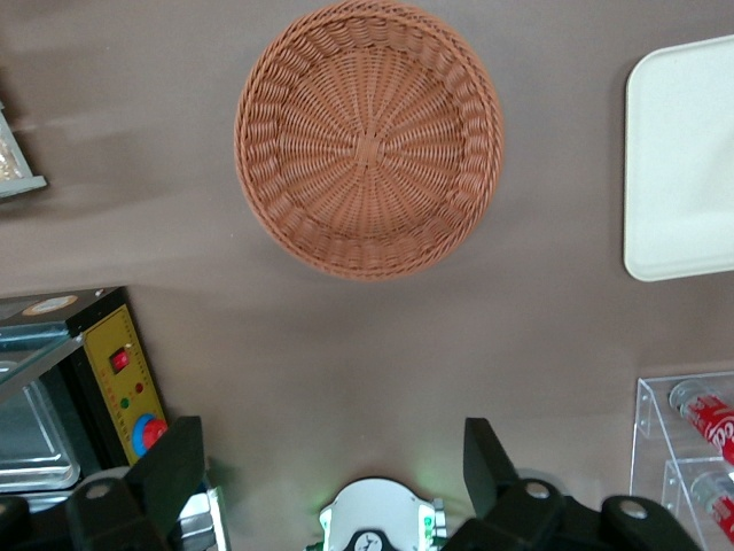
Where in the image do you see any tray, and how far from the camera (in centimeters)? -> <677, 161>, 51.6 cm
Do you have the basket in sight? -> Yes
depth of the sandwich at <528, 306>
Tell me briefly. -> This image doesn't seem to have a sandwich in it.
